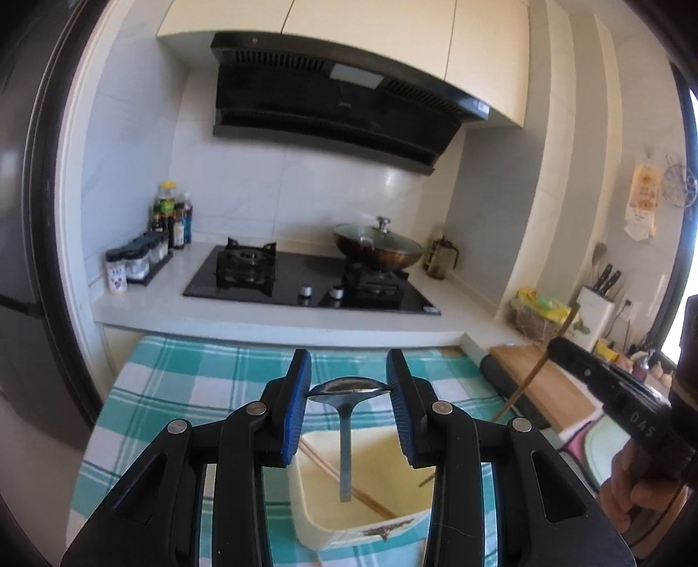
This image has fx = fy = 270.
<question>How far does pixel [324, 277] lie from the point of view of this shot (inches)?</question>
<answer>35.5 in</answer>
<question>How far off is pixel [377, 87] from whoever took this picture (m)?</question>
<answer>0.701 m</answer>
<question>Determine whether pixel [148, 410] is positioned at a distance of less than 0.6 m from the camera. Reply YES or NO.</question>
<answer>YES</answer>
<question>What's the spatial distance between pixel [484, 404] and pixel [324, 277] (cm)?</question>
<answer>62.5 cm</answer>
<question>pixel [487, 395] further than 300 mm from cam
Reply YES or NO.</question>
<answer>YES</answer>
